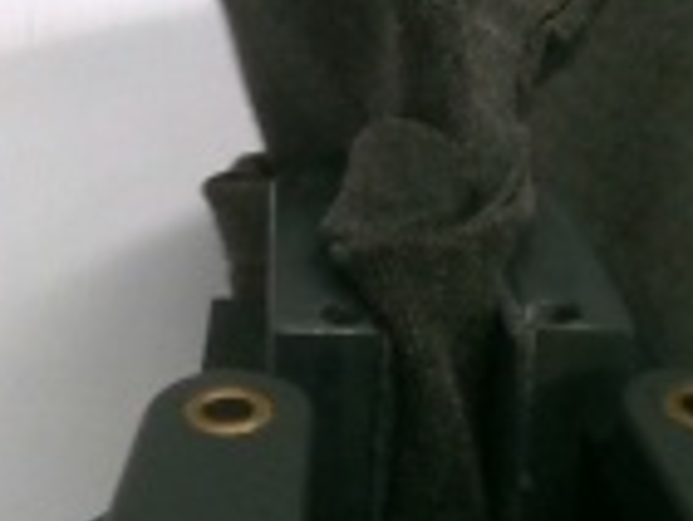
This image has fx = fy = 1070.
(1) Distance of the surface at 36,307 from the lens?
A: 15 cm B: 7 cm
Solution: A
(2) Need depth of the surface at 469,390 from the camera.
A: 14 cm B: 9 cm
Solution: B
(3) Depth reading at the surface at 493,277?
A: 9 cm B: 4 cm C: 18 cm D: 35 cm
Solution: A
